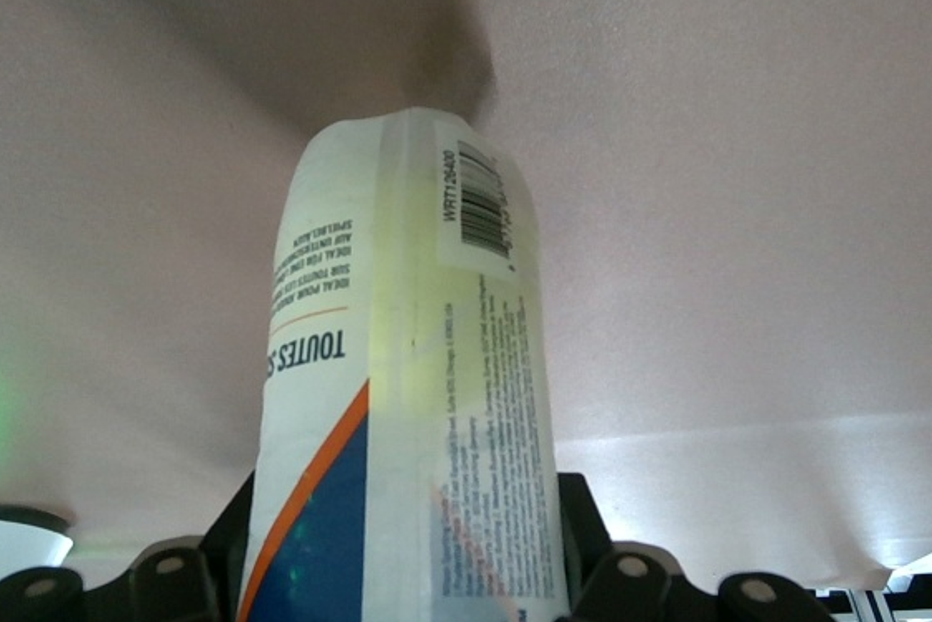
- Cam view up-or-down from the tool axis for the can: up
